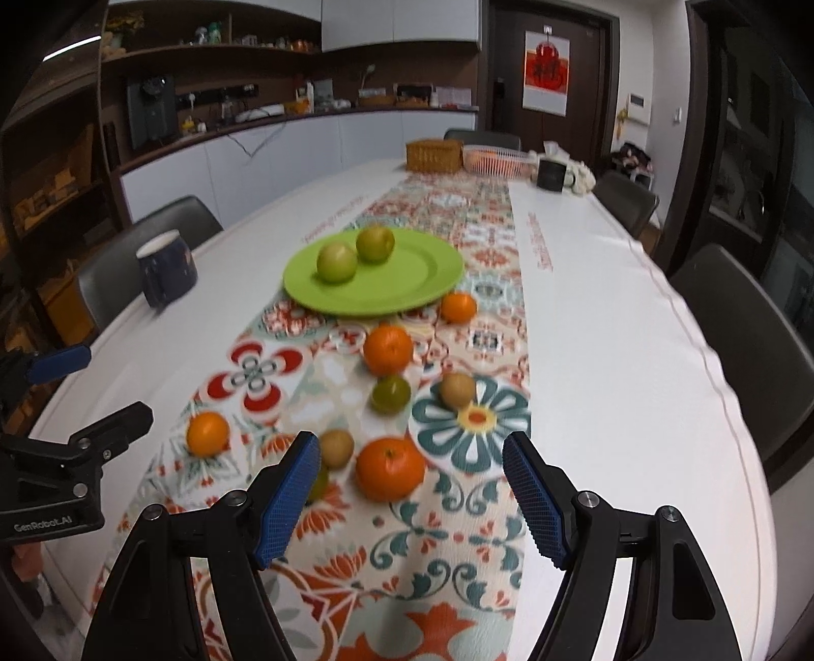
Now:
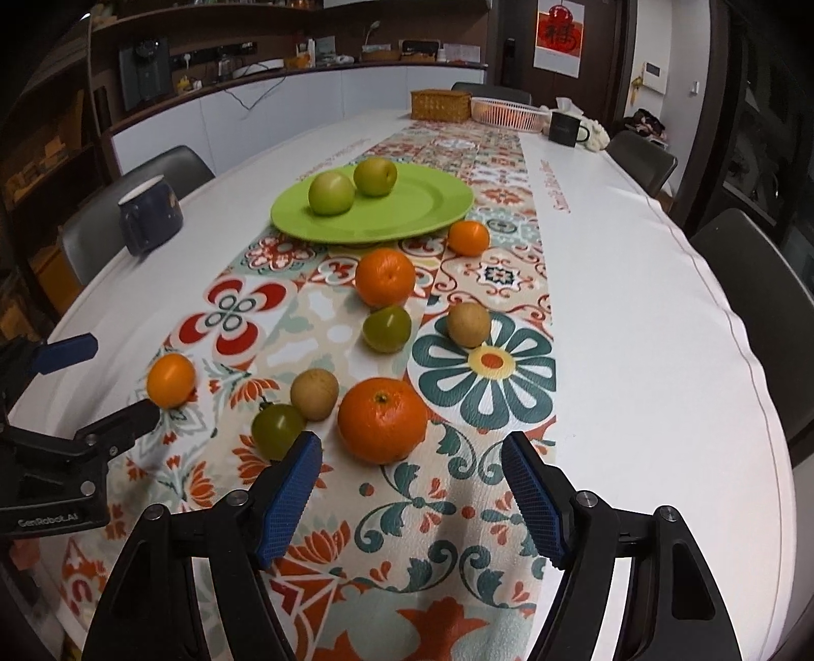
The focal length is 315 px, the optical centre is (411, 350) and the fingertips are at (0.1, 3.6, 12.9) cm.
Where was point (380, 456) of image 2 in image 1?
[388, 495]
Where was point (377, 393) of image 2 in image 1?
[385, 448]
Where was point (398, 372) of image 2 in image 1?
[401, 430]
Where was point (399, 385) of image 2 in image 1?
[402, 441]
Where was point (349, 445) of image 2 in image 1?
[364, 487]
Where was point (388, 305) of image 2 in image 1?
[391, 374]
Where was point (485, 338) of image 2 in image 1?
[471, 398]
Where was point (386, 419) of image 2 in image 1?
[393, 468]
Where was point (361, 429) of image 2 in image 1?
[374, 476]
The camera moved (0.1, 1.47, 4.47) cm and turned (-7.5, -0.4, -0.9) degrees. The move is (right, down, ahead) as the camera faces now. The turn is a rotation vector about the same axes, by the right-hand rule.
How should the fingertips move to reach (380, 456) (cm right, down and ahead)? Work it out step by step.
In image 1: (388, 495)
Lens distortion: small
With the camera's turn undone = (388, 495) rotated by (7.5, 0.4, 0.9) degrees = (389, 447)
Disparity in x = 389 - 380 = 9 px, too small to triangulate
Estimated depth ≈ 13.3 cm
Right of the camera ≈ -1.4 cm
Down from the camera ≈ 4.7 cm
From the fingertips = (right, down, depth) - fingertips = (-1.4, 4.7, 13.3) - (0.1, 3.6, 12.9) = (-1.5, 1.1, 0.4) cm
Would the fingertips close on that exact spot? maybe
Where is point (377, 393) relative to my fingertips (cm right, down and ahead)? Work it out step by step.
In image 1: (385, 448)
Lens distortion: too large to triangulate
Estimated depth ≈ 13.5 cm
Right of the camera = (x - centre x) · depth / focal length = (377 - 411) · 13.5 / 315 = -1.5 cm
Down from the camera = (y - centre y) · depth / focal length = (393 - 350) · 13.5 / 315 = 1.8 cm
From the fingertips = (right, down, depth) - fingertips = (-1.5, 1.8, 13.5) - (0.1, 3.6, 12.9) = (-1.6, -1.8, 0.6) cm
Would the fingertips close on that exact spot? maybe
